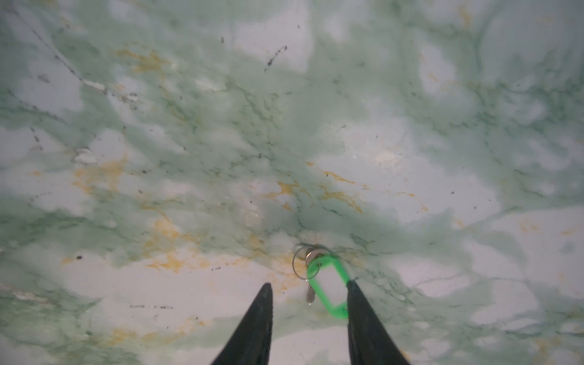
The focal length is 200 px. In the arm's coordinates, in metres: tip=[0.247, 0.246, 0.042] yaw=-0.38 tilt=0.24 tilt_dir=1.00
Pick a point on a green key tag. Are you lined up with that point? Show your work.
Green key tag: pixel (329, 276)
Going straight down, the gripper lands at: (302, 251)
Gap right in the picture ≈ 0.018 m
Gap up in the picture ≈ -0.018 m
Picture right, in the arm's axes = (cos(yaw), sin(yaw)) = (cos(-0.38), sin(-0.38)) = (0.929, -0.371)
Picture up, in the arm's axes = (-sin(yaw), cos(yaw)) = (0.371, 0.929)
Move = gap right × picture right + gap up × picture up = 0.018 × (0.929, -0.371) + (-0.018) × (0.371, 0.929) = (0.010, -0.023) m
Target = tip + move = (0.247, 0.246) + (0.010, -0.023) = (0.257, 0.223) m
Length of the move = √(0.010² + (-0.023)²) = 0.025 m
Lined up (within 0.02 m)? 0.025 ≥ 0.02, so no
